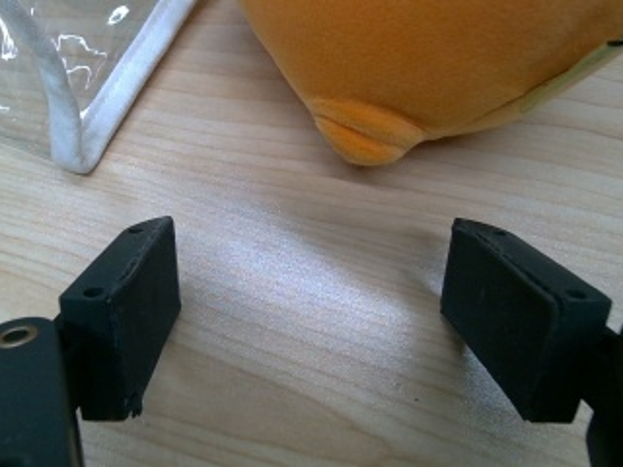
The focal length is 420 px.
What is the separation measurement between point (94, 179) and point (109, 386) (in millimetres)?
75

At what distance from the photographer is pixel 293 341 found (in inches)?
4.03

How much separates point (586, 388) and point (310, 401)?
5.3 cm

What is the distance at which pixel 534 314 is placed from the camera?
69 mm

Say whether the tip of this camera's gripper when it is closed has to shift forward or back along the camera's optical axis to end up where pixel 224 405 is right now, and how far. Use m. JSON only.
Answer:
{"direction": "back", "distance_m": 0.019}

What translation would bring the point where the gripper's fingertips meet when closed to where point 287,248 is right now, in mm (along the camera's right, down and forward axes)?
(-6, -3, 1)

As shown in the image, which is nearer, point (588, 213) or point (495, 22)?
point (495, 22)

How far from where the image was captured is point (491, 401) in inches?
3.94

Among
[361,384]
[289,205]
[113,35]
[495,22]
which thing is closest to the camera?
[495,22]

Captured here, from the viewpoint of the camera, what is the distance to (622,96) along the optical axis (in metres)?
0.151

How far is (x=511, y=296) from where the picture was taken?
0.074m

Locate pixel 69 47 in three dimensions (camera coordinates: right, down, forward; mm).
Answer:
(-87, -67, 144)

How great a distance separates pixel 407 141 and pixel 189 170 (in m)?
0.062

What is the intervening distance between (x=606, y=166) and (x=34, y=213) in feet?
0.557

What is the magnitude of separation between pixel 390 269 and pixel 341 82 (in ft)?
0.161

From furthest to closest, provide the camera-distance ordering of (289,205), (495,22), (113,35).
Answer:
(113,35) > (289,205) > (495,22)

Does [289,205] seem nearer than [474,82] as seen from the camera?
No

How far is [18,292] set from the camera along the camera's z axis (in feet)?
0.332

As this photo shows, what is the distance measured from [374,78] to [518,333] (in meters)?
0.057

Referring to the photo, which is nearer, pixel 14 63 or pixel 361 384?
pixel 361 384

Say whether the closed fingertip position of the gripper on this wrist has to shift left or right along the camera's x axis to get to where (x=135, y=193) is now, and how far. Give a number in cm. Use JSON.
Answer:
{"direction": "left", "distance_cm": 5.0}

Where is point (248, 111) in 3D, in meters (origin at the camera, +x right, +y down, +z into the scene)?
(-0.021, -0.039, 0.135)

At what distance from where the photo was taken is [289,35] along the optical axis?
0.097m

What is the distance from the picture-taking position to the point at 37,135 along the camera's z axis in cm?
12.5

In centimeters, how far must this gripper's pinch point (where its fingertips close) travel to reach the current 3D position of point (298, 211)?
1.5

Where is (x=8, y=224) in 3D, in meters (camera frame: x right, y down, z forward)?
(-0.083, -0.002, 0.110)

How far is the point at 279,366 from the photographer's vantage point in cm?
9.9
